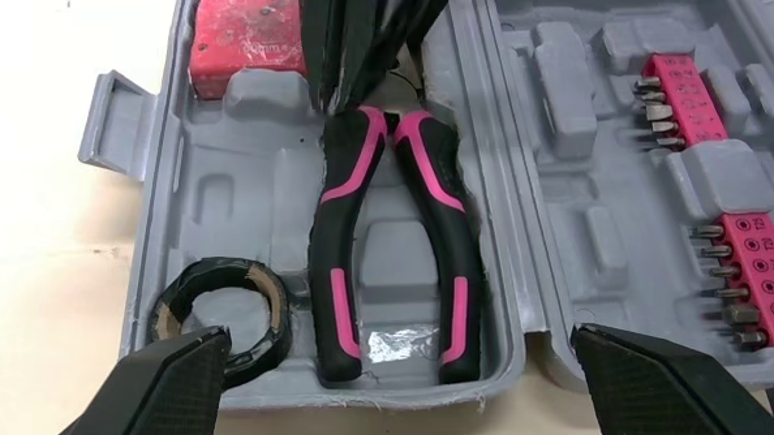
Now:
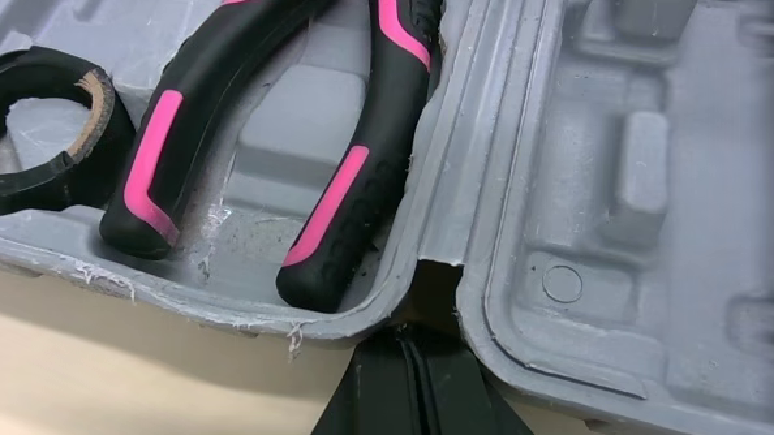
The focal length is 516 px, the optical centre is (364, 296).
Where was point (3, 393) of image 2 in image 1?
[27, 402]
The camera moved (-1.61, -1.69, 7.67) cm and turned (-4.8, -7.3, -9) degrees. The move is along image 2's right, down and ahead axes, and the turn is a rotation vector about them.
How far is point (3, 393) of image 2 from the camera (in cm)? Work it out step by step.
Same point in image 1: (27, 402)
Lens distortion: small
Corrected for the turn = (27, 402) rotated by (4.8, 7.3, 9) degrees = (108, 307)
Parallax in x = 108 - 3 = 105 px
Pixels from centre = 108 - 364 = -256 px
Depth = (focal length · move right - pixels from centre · move ahead) / parallax = (516 · (-1.61) - (-256) · 7.67) / 105 = (-830.76 - (-1963.52)) / 105 = 1132.76 / 105 = 10.8 cm
